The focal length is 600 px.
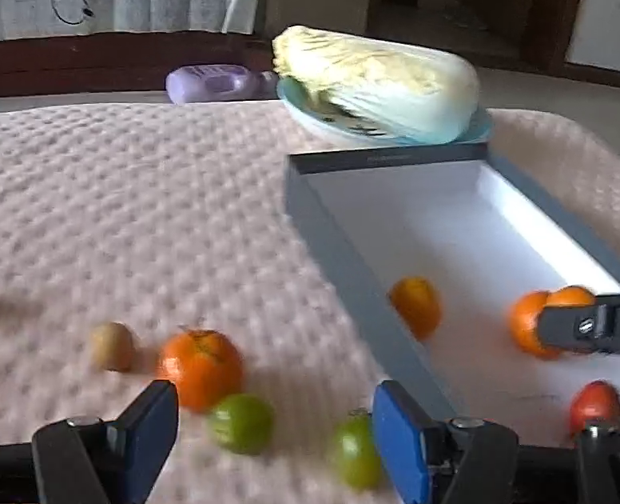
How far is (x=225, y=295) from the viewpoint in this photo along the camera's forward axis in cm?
34.4

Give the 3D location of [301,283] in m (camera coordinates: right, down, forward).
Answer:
(-0.005, 0.019, 0.362)

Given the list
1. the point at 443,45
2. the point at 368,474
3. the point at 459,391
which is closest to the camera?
the point at 368,474

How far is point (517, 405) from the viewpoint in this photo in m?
0.294

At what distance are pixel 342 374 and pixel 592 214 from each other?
0.308 meters

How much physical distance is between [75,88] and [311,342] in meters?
1.647

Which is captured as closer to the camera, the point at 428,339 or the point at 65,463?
the point at 65,463

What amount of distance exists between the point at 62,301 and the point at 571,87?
8.970 feet

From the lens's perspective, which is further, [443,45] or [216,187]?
[443,45]

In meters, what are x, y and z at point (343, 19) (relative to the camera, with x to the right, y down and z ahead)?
(0.135, -0.895, 2.184)

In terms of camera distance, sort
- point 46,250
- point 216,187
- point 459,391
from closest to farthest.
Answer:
point 459,391, point 46,250, point 216,187

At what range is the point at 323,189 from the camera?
418mm

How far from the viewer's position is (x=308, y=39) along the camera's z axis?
21.53 inches

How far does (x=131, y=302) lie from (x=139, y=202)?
0.109m

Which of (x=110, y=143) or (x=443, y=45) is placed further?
(x=443, y=45)

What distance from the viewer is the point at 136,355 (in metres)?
0.297

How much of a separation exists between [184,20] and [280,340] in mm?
1587

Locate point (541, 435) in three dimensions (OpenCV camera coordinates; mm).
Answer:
(118, 92, 277)

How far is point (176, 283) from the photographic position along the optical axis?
13.70 inches

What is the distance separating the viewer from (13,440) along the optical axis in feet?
0.788

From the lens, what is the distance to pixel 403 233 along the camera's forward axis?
41.4cm

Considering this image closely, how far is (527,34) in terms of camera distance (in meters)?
2.681

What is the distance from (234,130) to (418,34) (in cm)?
250.4
